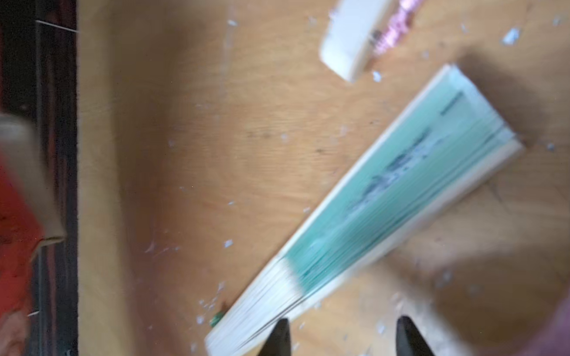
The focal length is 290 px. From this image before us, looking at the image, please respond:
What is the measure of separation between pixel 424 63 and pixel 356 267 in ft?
0.260

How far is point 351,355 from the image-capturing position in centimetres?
12.6

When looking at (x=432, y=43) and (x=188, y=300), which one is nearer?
(x=432, y=43)

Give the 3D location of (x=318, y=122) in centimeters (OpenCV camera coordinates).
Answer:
(1.7, -2.4, 13.6)

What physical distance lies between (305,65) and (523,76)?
0.300 ft

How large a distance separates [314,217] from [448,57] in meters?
0.084

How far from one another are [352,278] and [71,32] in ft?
2.174

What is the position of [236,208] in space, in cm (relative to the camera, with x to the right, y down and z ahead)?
(-2.8, 1.7, 18.9)

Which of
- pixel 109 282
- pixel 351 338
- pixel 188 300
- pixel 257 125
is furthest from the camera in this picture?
pixel 109 282

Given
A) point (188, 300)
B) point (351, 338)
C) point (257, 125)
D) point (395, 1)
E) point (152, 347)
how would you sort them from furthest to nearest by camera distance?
1. point (152, 347)
2. point (188, 300)
3. point (257, 125)
4. point (351, 338)
5. point (395, 1)

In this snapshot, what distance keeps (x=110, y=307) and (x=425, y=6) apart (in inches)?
17.51

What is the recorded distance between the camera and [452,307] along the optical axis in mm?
93

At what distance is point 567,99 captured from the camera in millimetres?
67

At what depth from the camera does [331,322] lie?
13.4 cm

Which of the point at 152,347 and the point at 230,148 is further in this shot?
the point at 152,347

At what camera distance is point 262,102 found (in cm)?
16.7

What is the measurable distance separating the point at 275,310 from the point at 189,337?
11.4 cm

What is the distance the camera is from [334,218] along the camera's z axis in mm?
129

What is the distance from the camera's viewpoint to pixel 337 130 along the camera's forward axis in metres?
0.127

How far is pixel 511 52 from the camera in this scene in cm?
7.6

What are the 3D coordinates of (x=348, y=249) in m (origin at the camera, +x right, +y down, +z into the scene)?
(0.028, 0.028, 0.123)

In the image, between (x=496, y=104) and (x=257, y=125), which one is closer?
(x=496, y=104)

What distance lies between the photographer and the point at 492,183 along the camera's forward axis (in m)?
0.082
